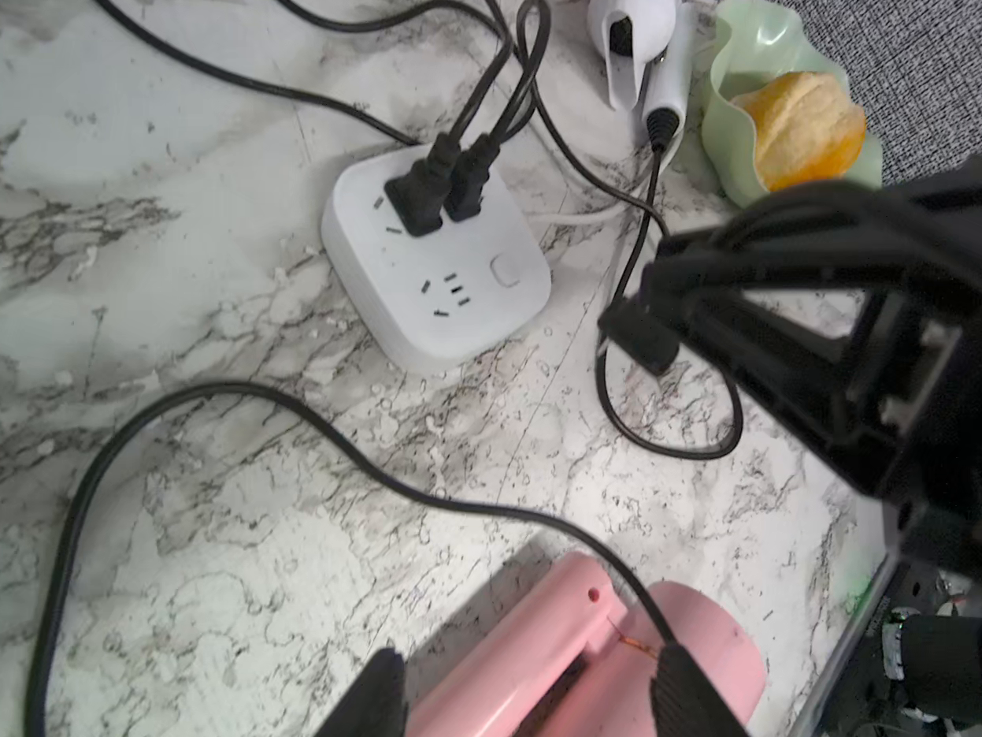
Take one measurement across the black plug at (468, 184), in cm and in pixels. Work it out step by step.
Real size ≈ 3.9 cm
Opposite edges: (456, 220), (485, 134)
Size in pixels = √((485 - 456)² + (220 - 134)²) = 91 px
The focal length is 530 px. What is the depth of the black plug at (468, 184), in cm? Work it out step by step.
Depth = focal length × real size / size in pixels = 530 × 3.9 / 91 = 22.7 cm
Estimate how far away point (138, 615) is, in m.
0.180
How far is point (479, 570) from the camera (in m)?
0.247
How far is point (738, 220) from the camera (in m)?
0.135
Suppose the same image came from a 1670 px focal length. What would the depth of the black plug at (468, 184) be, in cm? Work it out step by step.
Depth = focal length × real size / size in pixels = 1670 × 3.9 / 91 = 71.6 cm
